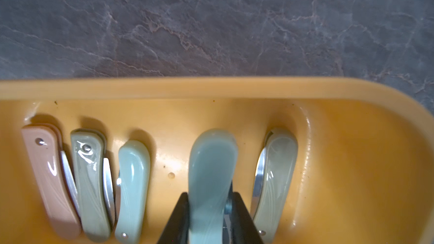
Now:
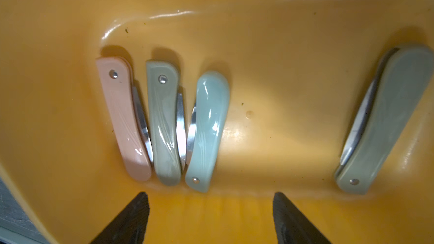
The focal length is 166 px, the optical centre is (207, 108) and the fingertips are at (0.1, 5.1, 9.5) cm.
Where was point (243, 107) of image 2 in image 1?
[165, 169]
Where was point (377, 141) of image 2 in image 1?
[272, 200]
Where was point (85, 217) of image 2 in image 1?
out of view
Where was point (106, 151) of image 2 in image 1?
[32, 211]
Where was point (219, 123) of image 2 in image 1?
[141, 186]
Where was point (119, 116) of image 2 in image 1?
[45, 178]
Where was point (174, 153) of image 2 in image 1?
[101, 211]
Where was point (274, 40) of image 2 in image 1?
[185, 118]
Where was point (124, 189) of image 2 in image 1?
out of view
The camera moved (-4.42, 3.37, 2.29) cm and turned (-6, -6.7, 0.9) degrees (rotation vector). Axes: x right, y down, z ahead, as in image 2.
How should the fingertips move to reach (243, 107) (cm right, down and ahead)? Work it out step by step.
In image 1: (165, 169)
Lens distortion: small
Without the rotation = (165, 169) rotated by (6, 6.7, -0.9) degrees = (187, 149)
Shift in x = 187 - 243 = -56 px
Pixels from centre = 187 - 207 = -20 px
Depth = (focal length * move right - pixels from centre * move ahead) / shift = (166 * (-4.42) - (-20) * 2.29) / (-56) = (-733.72 - (-45.8)) / (-56) = -687.92 / (-56) = 12.3 cm
Right of the camera = (x - centre x) * depth / focal length = (243 - 207) * 12.3 / 166 = 2.7 cm
Down from the camera = (y - centre y) * depth / focal length = (107 - 108) * 12.3 / 166 = -0.1 cm
Offset = (right, down, depth) - fingertips = (2.7, -0.1, 12.3) - (0.1, 5.1, 9.5) = (2.6, -5.2, 2.8) cm
Between the fingers? no
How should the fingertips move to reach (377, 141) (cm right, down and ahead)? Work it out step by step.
In image 1: (272, 200)
Lens distortion: small
Without the rotation = (272, 200) rotated by (6, 6.7, -0.9) degrees = (293, 181)
Shift in x = 293 - 377 = -84 px
Pixels from centre = 293 - 207 = 86 px
Depth = (focal length * move right - pixels from centre * move ahead) / shift = (166 * (-4.42) - 86 * 2.29) / (-84) = (-733.72 - 196.94) / (-84) = -930.66 / (-84) = 11.1 cm
Right of the camera = (x - centre x) * depth / focal length = (377 - 207) * 11.1 / 166 = 11.4 cm
Down from the camera = (y - centre y) * depth / focal length = (141 - 108) * 11.1 / 166 = 2.2 cm
Offset = (right, down, depth) - fingertips = (11.4, 2.2, 11.1) - (0.1, 5.1, 9.5) = (11.3, -2.9, 1.6) cm
Between the fingers? no
